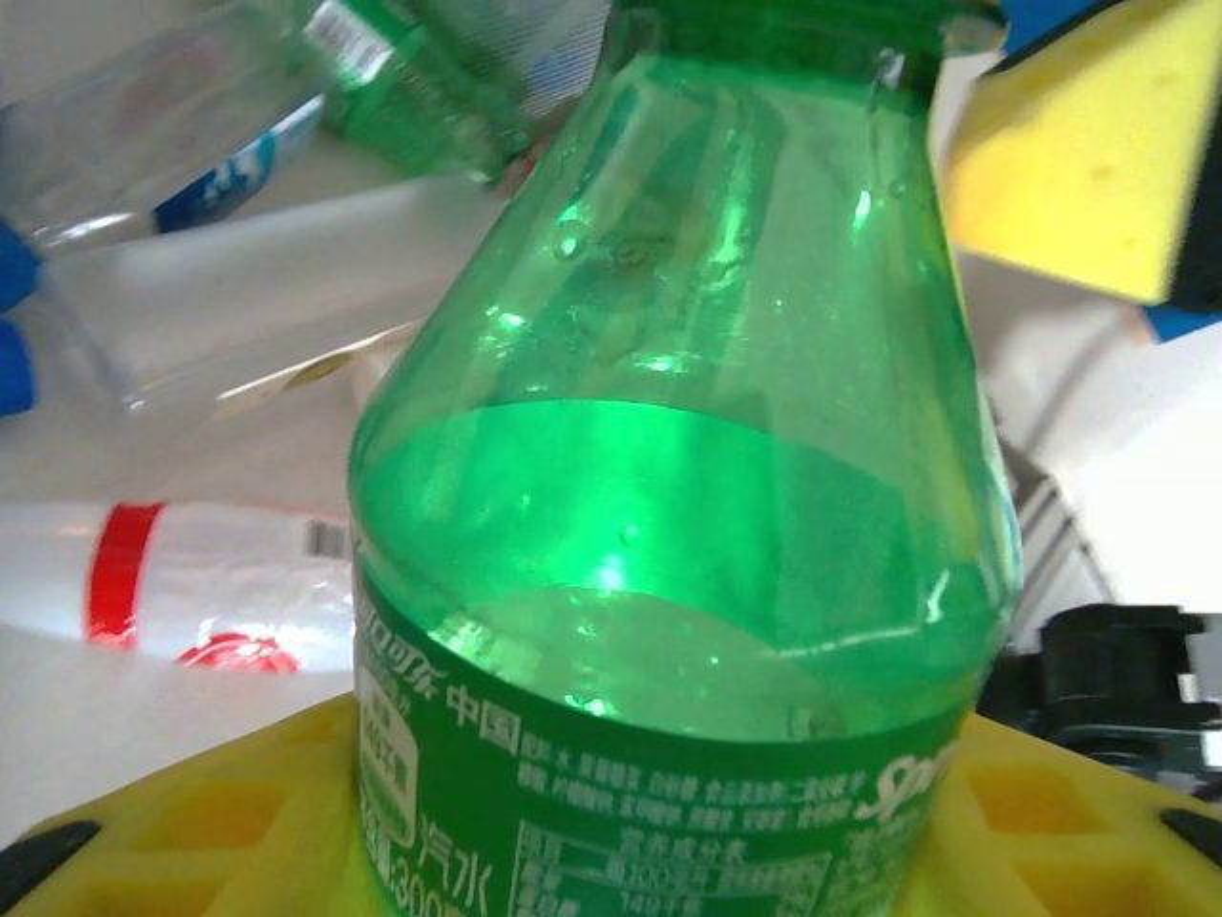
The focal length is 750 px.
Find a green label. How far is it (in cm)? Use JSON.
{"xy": [631, 801], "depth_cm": 4.7}
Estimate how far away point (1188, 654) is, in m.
0.36
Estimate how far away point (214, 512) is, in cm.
22.9
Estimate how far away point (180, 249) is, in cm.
24.7
